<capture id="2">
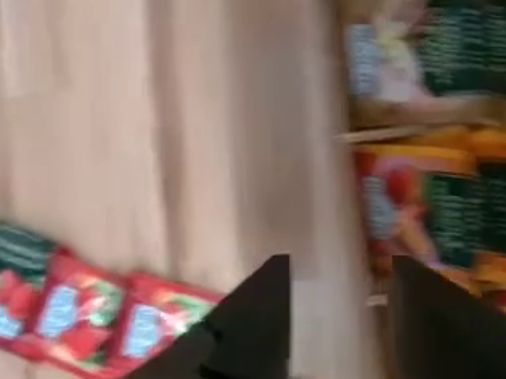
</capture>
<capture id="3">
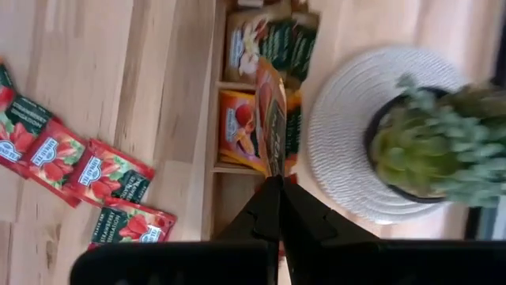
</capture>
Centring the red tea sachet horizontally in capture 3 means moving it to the right.
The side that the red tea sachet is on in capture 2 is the left.
